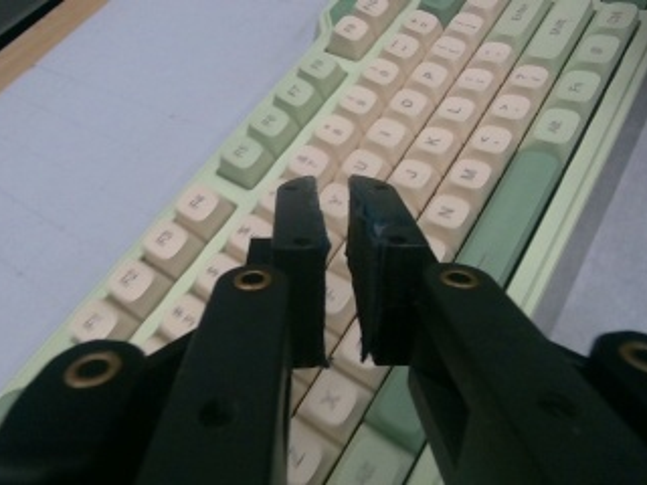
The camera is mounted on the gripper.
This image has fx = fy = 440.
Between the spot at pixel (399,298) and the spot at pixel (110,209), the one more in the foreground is the spot at pixel (399,298).
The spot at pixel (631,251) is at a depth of 168 mm.
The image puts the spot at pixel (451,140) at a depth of 173 mm.
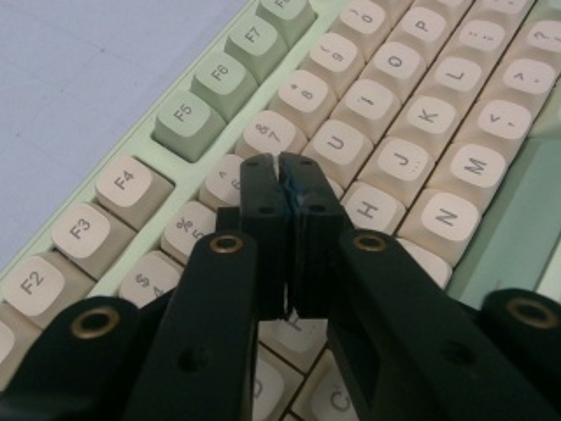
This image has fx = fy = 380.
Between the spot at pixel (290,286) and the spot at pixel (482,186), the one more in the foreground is the spot at pixel (290,286).
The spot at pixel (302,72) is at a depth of 126 mm.
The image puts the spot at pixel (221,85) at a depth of 124 mm.
